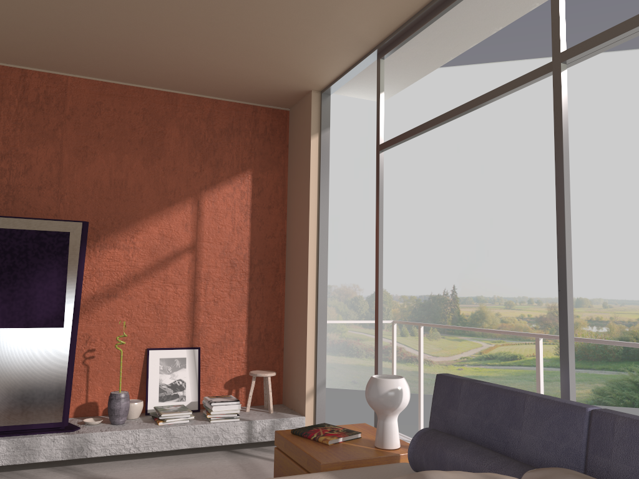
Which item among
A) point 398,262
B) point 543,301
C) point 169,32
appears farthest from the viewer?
point 398,262

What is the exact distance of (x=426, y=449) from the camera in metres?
2.21

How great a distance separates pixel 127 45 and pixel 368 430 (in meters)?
3.25

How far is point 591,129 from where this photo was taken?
20157mm

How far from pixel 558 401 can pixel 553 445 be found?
145 millimetres

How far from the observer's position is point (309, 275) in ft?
15.9

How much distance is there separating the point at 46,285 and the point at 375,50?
3.03 meters

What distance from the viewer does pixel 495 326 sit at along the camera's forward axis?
20362mm

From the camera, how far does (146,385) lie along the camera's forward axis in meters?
4.71

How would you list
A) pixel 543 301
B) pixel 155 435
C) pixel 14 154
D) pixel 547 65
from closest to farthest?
1. pixel 547 65
2. pixel 155 435
3. pixel 14 154
4. pixel 543 301

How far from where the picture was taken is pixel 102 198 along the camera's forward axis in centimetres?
477

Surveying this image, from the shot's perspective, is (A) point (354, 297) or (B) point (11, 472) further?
(A) point (354, 297)

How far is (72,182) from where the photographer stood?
4.69m

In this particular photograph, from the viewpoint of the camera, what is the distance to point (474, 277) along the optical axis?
68.1 feet

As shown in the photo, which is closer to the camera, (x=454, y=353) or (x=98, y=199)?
(x=98, y=199)

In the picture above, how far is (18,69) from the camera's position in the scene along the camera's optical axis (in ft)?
15.1

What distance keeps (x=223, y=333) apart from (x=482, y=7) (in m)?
3.41

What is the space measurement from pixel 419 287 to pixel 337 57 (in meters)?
17.7

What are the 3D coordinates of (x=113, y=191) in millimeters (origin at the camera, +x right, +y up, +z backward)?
(-1793, 420, -4812)

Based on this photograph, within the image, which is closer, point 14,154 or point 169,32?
point 169,32

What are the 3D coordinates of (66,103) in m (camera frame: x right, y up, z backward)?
(-2.16, 1.16, -4.72)

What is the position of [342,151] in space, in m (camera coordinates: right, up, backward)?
(0.96, 3.62, -22.68)

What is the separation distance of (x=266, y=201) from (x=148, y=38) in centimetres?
186
